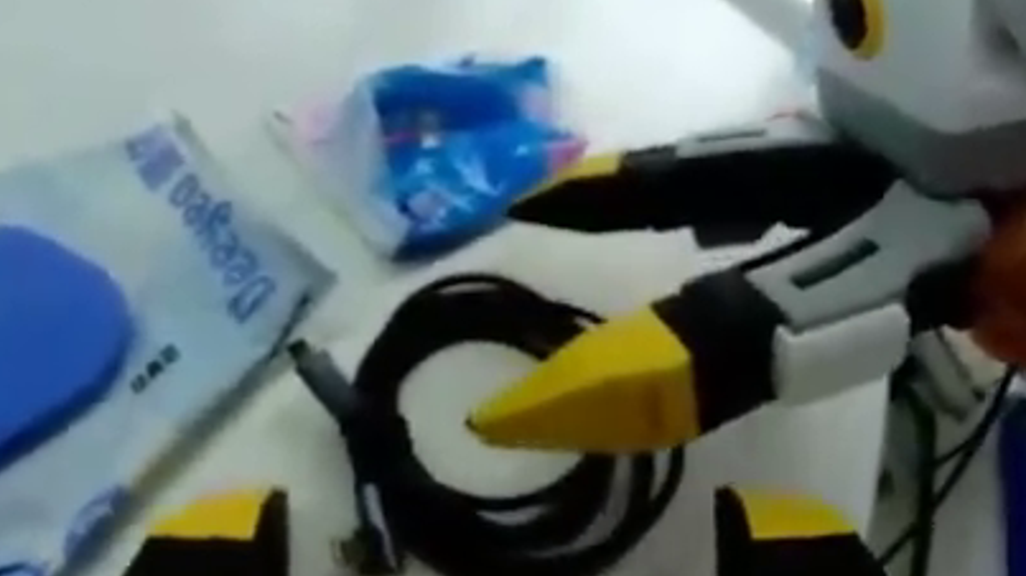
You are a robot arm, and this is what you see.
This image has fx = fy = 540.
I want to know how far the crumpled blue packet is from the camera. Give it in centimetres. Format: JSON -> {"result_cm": 22.7}
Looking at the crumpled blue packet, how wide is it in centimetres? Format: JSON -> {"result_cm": 7.6}
